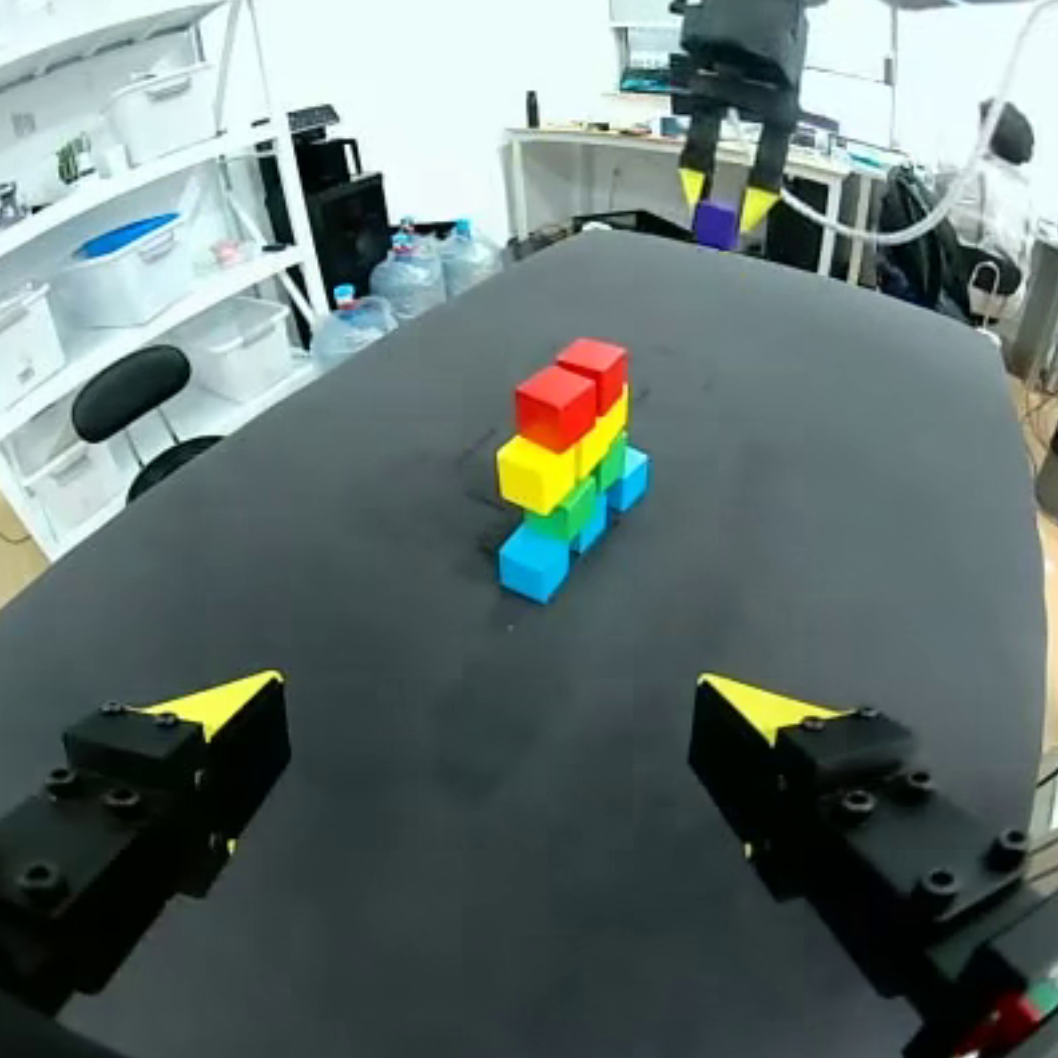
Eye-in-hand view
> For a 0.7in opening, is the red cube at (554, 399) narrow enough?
Nope.
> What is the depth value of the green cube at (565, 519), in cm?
~31cm.
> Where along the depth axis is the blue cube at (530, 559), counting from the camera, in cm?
~31cm.
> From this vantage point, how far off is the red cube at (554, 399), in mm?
~276mm.
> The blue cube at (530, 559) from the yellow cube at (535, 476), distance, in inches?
~2in.
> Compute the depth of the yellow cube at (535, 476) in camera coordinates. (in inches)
~11in.
